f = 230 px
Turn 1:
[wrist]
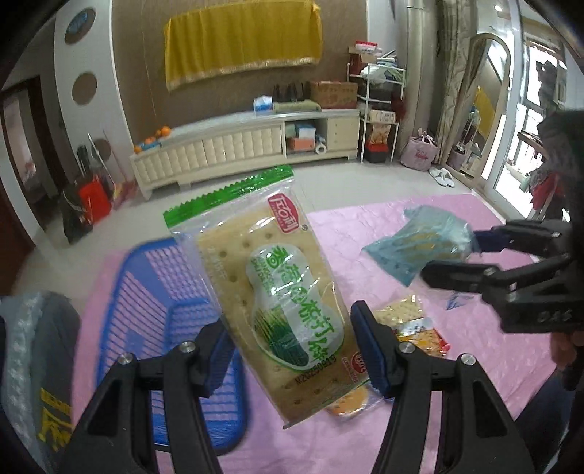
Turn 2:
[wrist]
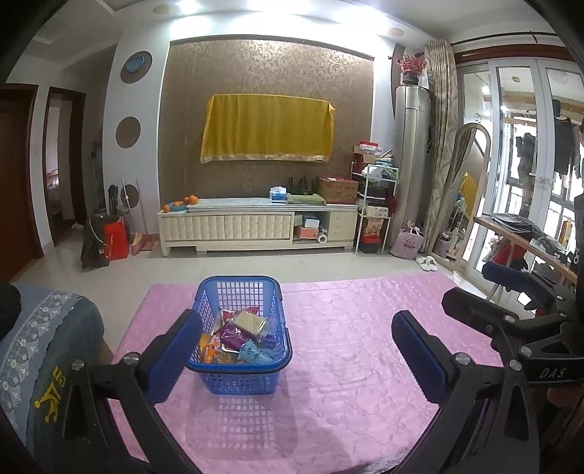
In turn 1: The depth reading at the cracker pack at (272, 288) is 92 mm.
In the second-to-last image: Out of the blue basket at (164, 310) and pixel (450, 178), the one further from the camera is pixel (450, 178).
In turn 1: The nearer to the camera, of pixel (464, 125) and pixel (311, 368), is pixel (311, 368).
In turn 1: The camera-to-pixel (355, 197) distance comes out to 1265 mm.
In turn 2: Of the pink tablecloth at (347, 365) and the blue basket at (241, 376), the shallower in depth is the blue basket.
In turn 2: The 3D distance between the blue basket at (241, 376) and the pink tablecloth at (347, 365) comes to 242 mm.
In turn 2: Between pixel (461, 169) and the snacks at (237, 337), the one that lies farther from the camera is pixel (461, 169).
